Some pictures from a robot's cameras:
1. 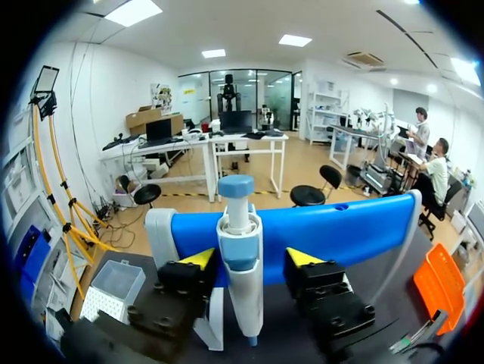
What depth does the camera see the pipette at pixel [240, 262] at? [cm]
7
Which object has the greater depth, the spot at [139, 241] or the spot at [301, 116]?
spot at [301, 116]
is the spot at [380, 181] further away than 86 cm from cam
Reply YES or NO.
YES
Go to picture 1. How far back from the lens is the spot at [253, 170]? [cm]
261
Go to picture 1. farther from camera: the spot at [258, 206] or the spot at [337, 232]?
spot at [258, 206]
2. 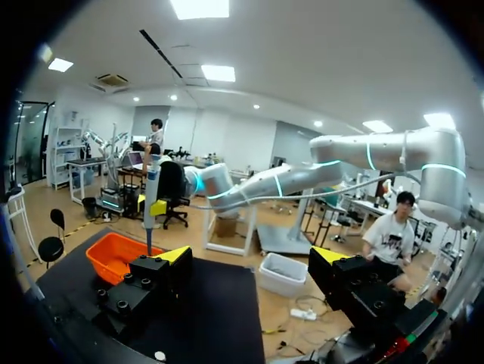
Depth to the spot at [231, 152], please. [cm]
496
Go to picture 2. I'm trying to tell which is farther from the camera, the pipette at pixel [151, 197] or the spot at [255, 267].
spot at [255, 267]
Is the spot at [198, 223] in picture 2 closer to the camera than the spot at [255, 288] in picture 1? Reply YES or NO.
NO
